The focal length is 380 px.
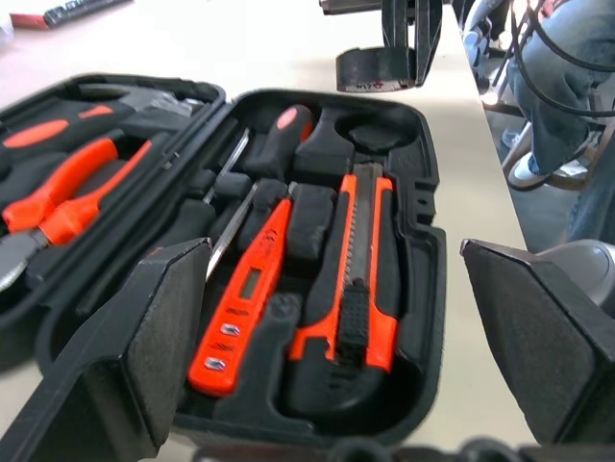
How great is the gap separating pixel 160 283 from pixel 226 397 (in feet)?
0.224

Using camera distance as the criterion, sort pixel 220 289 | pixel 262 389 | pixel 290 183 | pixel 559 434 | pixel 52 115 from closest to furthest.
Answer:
pixel 559 434
pixel 262 389
pixel 220 289
pixel 290 183
pixel 52 115

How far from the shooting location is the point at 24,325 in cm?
14.2

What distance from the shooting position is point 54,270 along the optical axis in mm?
155

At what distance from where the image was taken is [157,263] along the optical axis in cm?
7.7

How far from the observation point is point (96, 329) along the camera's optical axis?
0.062 m

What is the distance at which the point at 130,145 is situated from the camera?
10.07 inches

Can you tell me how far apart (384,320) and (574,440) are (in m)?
0.084

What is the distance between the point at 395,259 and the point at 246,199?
0.282ft

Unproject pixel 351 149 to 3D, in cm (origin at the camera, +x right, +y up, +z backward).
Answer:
(2.8, 5.2, -24.0)

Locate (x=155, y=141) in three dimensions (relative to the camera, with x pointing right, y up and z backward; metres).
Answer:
(-0.095, 0.057, -0.237)

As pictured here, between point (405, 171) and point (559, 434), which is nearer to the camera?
point (559, 434)

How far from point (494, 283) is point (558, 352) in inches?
0.94

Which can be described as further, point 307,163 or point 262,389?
point 307,163

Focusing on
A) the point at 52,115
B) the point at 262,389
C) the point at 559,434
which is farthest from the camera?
the point at 52,115

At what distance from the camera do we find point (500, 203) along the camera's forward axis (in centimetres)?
23.1

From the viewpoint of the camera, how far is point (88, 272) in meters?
0.156

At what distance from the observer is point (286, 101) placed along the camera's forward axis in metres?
0.291

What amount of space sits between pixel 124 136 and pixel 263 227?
135 millimetres

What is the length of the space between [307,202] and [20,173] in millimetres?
167

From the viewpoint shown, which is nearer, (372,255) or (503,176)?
(372,255)

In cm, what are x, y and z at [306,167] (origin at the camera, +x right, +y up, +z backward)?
(-0.1, 3.9, -23.3)

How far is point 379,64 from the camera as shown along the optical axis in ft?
0.722
